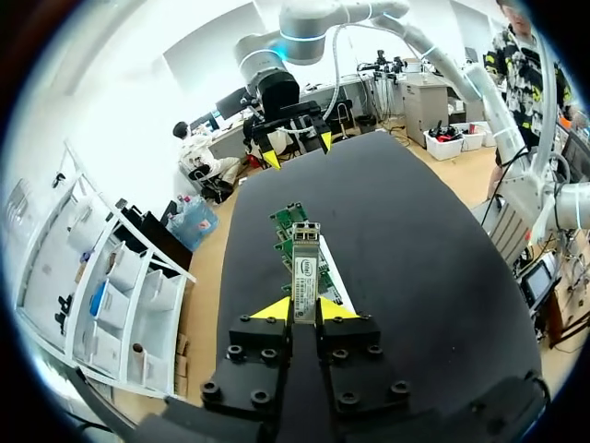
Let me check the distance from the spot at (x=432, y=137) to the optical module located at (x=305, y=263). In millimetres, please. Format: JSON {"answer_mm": 2091}
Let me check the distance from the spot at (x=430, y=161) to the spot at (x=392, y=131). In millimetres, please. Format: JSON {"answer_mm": 862}
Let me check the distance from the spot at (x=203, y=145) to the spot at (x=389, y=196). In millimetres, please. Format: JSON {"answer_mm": 2240}
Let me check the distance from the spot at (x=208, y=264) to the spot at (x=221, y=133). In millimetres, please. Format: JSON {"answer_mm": 1729}
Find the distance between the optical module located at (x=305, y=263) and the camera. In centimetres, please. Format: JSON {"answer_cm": 12.0}
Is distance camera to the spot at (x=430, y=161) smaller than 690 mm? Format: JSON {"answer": false}
